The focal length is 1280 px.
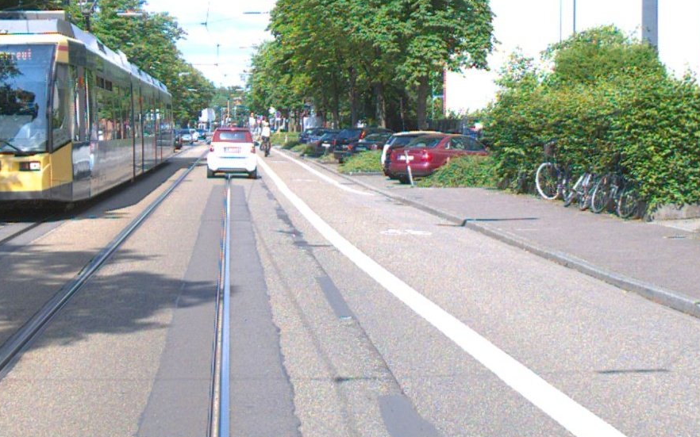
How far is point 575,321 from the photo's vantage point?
10551 mm

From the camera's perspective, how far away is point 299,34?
71008 millimetres

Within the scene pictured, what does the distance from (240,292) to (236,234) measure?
6665mm

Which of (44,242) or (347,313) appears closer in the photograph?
(347,313)

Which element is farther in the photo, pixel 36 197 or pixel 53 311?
pixel 36 197

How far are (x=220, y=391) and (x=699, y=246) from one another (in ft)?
32.7

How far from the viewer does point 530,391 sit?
774 cm

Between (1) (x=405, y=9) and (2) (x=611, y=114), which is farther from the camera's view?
(1) (x=405, y=9)

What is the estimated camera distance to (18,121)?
20.9 meters

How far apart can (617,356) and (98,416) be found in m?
3.73

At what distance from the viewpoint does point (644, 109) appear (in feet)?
67.3

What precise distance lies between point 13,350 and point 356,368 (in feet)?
7.67

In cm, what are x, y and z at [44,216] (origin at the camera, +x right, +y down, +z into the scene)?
(-544, -2, 2253)

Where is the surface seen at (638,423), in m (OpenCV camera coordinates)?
(1.50, 1.01, 6.93)

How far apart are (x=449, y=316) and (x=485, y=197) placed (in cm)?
1784

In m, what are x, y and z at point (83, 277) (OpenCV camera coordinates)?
(-2.80, 0.60, 13.40)

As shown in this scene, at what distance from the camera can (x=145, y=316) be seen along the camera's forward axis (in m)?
10.6

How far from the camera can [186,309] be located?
35.5 ft

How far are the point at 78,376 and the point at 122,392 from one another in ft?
2.07

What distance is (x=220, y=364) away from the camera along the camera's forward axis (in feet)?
27.9

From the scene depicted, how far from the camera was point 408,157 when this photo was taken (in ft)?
121

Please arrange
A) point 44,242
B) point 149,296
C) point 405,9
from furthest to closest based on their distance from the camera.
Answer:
point 405,9 → point 44,242 → point 149,296

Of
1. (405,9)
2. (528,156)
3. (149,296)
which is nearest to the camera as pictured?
(149,296)
